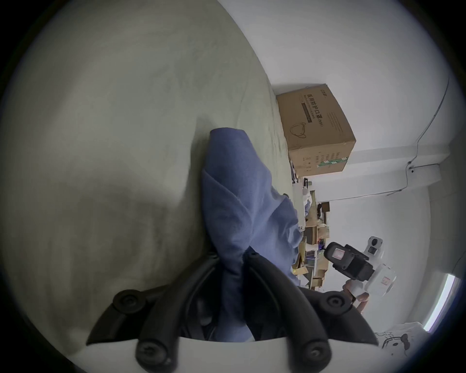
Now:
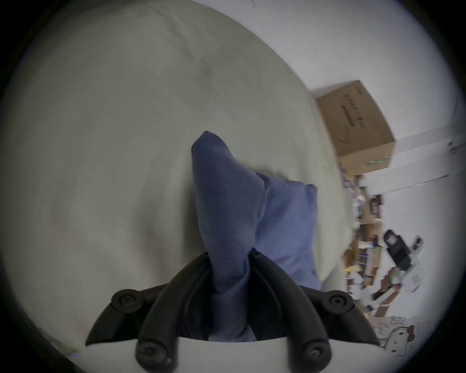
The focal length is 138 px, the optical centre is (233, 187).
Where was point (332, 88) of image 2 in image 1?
[295, 87]
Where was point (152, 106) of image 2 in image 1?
out of view
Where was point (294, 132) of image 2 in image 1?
[233, 68]
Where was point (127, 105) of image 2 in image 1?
out of view
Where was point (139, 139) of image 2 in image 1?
out of view
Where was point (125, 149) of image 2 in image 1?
out of view
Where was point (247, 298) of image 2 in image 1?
on the gripper
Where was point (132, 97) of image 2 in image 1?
out of view
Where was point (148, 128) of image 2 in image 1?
out of view
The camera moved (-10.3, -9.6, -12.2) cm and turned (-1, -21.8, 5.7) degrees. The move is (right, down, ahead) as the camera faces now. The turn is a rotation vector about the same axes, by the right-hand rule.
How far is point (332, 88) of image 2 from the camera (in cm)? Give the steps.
Match in image 1: (295, 87)
Lens distortion: too large to triangulate
Depth by eye ~ 75.5 cm
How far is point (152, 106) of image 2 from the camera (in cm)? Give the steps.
Match in image 1: out of view, so can't triangulate
Depth by eye ~ 11.0 cm
